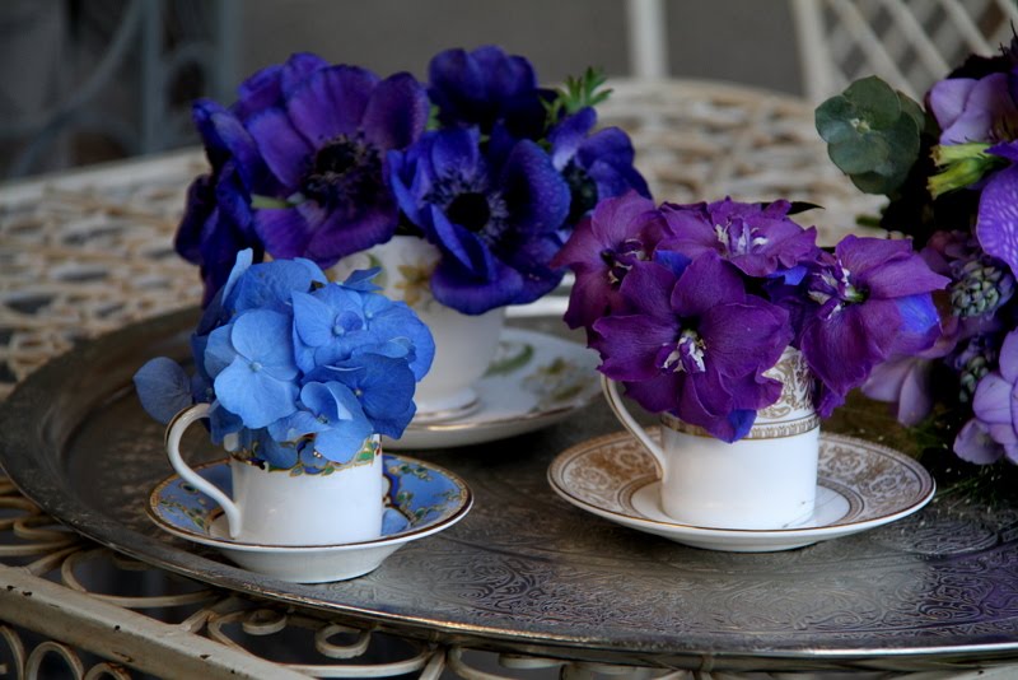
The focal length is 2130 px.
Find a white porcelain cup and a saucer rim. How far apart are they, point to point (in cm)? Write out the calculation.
White porcelain cup: at (742, 464), depth ~ 66.2 cm
Saucer rim: at (750, 535), depth ~ 64.8 cm
Gap across the image ~ 2.1 cm
Depth gap = 66.2 - 64.8 = 1.4 cm
Straight-line distance = sqrt(gap across the image**2 + depth gap**2) = sqrt(2.1**2 + 1.4**2) = 2.5 cm
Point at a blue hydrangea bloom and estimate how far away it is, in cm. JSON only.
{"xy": [295, 364], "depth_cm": 62.4}
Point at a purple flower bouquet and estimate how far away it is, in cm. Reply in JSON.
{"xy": [405, 170], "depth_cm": 73.7}
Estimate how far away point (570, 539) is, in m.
0.692
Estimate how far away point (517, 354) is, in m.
0.874
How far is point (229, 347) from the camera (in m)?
0.622
